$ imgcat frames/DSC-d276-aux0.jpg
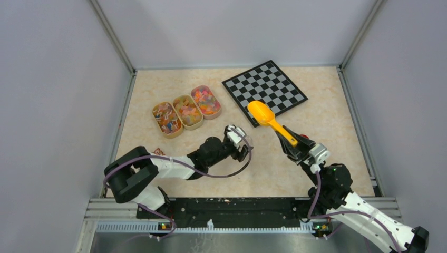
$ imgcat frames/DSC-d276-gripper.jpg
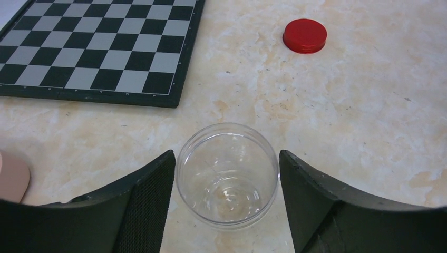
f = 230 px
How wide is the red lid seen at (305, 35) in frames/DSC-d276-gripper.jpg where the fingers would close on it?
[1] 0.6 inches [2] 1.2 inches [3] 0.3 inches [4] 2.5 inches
[4]
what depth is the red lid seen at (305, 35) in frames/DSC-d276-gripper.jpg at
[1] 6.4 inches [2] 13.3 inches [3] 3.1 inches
[2]
